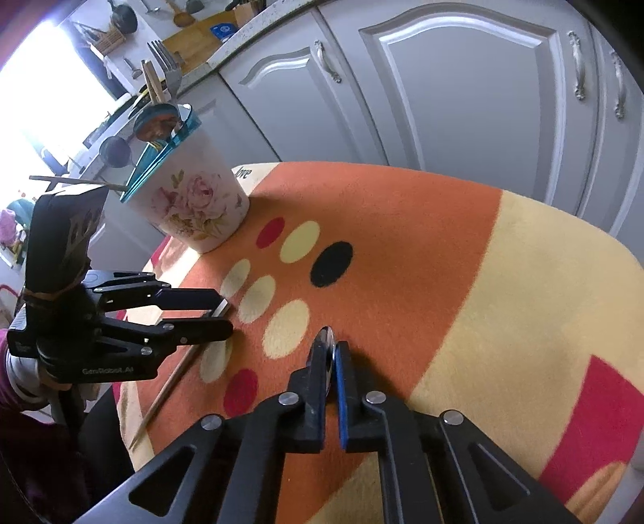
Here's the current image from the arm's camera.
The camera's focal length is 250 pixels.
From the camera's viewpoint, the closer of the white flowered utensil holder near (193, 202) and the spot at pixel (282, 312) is the spot at pixel (282, 312).
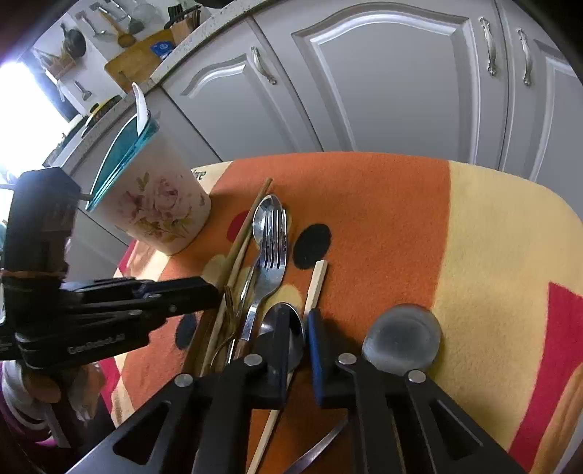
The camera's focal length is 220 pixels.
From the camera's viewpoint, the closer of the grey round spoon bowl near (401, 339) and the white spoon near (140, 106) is the grey round spoon bowl.
